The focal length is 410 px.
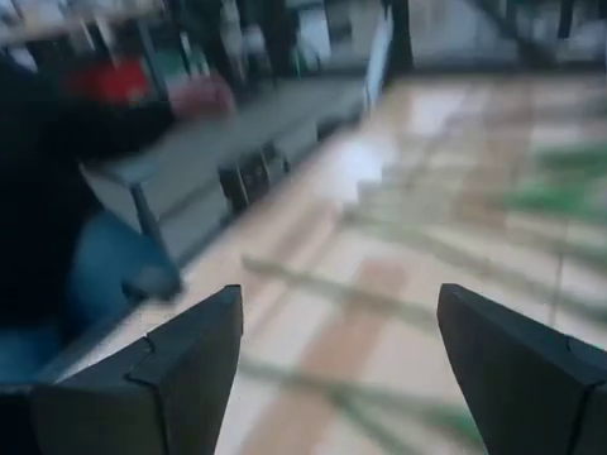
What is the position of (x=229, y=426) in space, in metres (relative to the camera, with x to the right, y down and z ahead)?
(-0.041, 0.111, 0.227)

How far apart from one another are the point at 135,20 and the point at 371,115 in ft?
6.504

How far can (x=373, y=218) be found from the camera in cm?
37.3

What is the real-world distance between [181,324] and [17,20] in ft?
7.164

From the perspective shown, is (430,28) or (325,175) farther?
(430,28)

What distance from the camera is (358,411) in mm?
220

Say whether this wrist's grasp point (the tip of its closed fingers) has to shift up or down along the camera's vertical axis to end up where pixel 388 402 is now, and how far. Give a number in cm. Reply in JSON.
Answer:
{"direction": "down", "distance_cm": 7.6}

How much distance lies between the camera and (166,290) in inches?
12.94

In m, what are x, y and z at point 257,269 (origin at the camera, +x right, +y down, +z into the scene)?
(-0.038, 0.035, 0.340)

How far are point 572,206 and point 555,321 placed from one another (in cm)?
12.6

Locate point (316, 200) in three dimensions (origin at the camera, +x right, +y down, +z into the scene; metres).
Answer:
(0.013, -0.027, 0.417)

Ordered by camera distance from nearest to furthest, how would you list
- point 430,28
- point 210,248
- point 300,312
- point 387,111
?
point 300,312 → point 210,248 → point 387,111 → point 430,28

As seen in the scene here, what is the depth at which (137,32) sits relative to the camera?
211.0 cm

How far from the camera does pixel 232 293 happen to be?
0.098 metres

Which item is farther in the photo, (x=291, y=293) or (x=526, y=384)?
(x=291, y=293)

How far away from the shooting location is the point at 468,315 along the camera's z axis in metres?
0.090

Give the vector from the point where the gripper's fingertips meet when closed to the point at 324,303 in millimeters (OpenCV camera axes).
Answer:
(5, 36, 184)

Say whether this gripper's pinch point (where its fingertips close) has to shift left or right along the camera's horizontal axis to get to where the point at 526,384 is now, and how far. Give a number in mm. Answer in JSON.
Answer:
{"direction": "right", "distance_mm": 29}

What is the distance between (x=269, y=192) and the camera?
17.76 inches

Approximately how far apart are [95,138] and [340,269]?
1.321 feet

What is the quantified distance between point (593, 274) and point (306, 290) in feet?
0.641

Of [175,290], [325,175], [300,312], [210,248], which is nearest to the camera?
[300,312]

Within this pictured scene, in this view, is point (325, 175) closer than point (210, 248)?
No

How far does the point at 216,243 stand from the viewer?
38.4cm

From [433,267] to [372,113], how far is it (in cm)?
35.5

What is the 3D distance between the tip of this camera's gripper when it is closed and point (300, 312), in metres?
0.186

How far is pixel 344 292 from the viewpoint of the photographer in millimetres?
299
